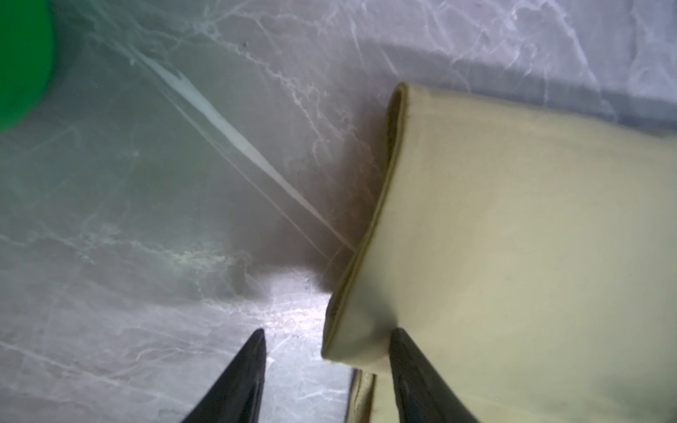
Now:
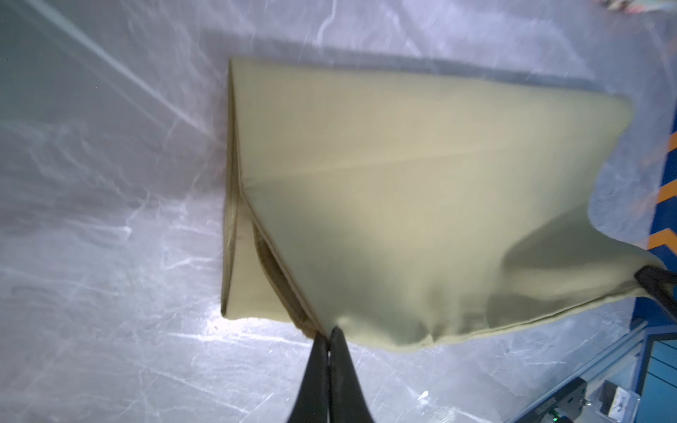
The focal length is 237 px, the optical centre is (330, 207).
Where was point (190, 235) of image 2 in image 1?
[328, 367]
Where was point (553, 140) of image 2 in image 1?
out of view
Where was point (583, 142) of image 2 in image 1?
out of view
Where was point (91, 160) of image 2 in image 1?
[249, 291]
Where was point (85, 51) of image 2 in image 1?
[264, 180]
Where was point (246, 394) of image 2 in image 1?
out of view
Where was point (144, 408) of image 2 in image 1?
out of view
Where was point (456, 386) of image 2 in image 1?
out of view
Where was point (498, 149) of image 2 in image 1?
out of view
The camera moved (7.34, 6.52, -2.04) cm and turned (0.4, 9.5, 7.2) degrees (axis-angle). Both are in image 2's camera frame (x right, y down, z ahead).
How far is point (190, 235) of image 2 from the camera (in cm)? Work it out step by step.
Match in image 1: (328, 367)
Lens distortion: small, but non-square pixels can throw off triangulation
Depth by eye: about 14.5 cm
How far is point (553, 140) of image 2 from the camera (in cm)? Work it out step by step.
Match in image 1: out of view, so can't triangulate
Depth by eye: about 24.4 cm
